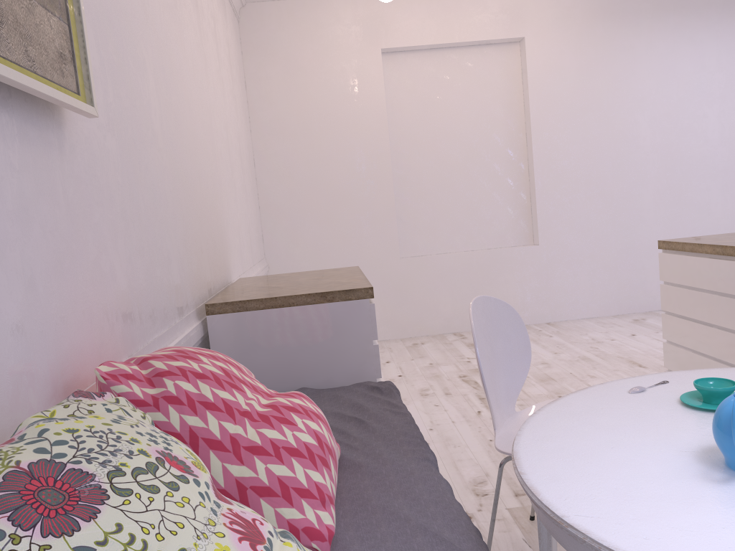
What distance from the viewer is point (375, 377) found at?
2526mm

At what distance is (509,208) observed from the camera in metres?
5.68

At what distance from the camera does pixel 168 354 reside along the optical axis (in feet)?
4.40

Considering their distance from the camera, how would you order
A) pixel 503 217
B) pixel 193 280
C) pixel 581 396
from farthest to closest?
1. pixel 503 217
2. pixel 193 280
3. pixel 581 396

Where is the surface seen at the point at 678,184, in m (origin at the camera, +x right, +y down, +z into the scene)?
(2.75, -0.80, 5.62)

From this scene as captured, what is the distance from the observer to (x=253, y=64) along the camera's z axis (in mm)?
5278

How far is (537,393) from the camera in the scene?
3.68m

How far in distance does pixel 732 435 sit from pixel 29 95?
141cm

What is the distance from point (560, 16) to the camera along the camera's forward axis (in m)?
5.41

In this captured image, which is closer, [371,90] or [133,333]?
[133,333]

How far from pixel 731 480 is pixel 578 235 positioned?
15.6 feet

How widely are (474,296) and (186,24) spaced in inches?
137

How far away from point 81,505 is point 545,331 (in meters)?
5.01

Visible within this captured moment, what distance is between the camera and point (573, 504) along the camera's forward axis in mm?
1046

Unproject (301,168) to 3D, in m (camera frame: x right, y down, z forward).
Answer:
(-0.56, -0.91, 5.38)

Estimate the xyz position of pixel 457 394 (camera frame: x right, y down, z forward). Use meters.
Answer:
(0.54, 0.71, 3.81)

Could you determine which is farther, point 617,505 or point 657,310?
point 657,310

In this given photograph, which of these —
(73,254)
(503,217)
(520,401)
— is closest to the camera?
(73,254)

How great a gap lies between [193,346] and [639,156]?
4.63m

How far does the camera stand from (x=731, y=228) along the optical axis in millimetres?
5697

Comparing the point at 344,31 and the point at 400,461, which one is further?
the point at 344,31

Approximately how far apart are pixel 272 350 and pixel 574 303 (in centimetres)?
387

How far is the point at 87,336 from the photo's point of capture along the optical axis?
137 cm
